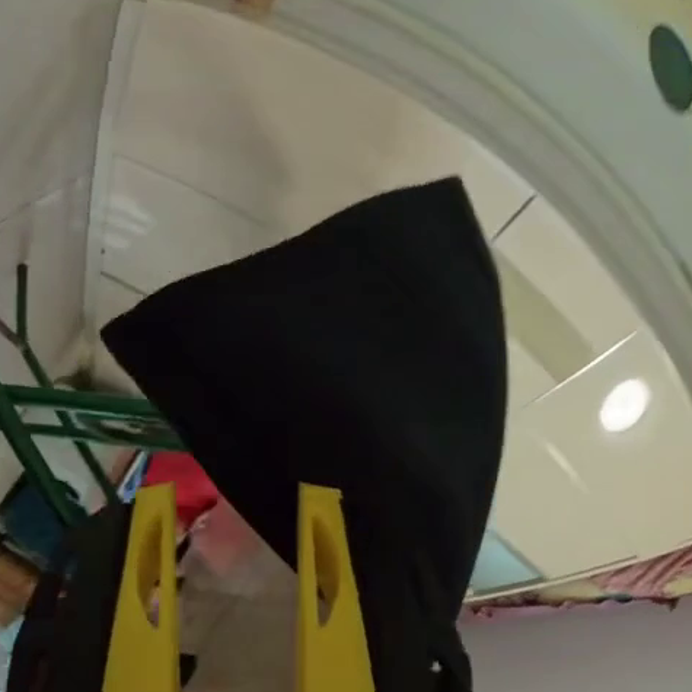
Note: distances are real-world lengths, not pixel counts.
distance from the point at (50, 178) to the point at (2, 582) is roughly 2.01 metres
Comparing the point at (41, 242) and the point at (2, 582), the smaller distance from the camera belongs to the point at (41, 242).
Comparing how far the point at (50, 178) and the point at (130, 200) are from the camera, the farther is the point at (130, 200).
The depth at the point at (487, 193) is 0.85 metres.
The point at (9, 618) has a depth from the camera of 1.28 metres.
The real-world distance between the point at (41, 242) and the point at (60, 169) is approximately 0.23 metres.
Seen from the camera, the point at (60, 169) lies at a depth of 0.90 metres.
